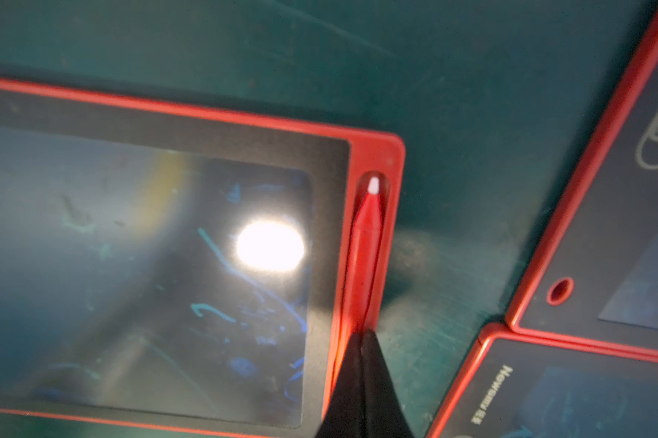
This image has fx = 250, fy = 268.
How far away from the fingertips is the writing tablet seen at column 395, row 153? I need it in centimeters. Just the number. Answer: 7.0
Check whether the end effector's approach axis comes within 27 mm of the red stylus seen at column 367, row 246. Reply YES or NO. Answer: NO
